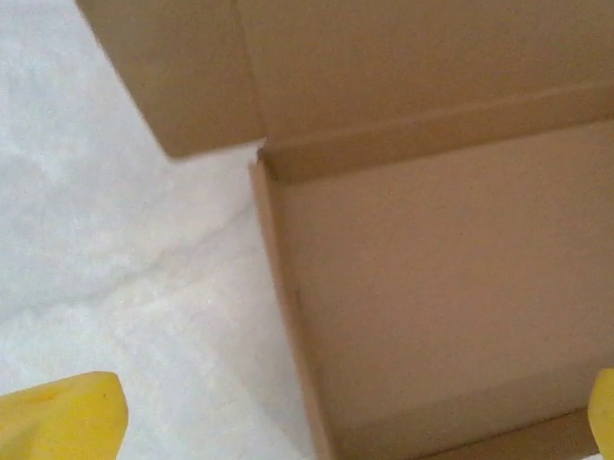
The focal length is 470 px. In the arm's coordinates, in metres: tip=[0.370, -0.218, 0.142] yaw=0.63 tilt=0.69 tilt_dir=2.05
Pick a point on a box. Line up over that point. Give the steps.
Box: pixel (497, 198)
Where the gripper would land: (322, 358)
Error right in the image: about 0.087 m
Error up in the image: about 0.077 m
Image right, in the arm's axes = (cos(yaw), sin(yaw)) = (cos(0.63), sin(0.63)) = (0.808, 0.589)
Image up, in the arm's axes = (-sin(yaw), cos(yaw)) = (-0.589, 0.808)
Move = error right * image right + error up * image up = 0.087 * (0.808, 0.589) + 0.077 * (-0.589, 0.808) = (0.025, 0.113) m
Goal = tip + move = (0.370, -0.218) + (0.025, 0.113) = (0.395, -0.105) m
Distance to move = sqrt(0.025^2 + 0.113^2) = 0.116 m
Lined up already (within 0.02 m)? 0.116 >= 0.02, so no
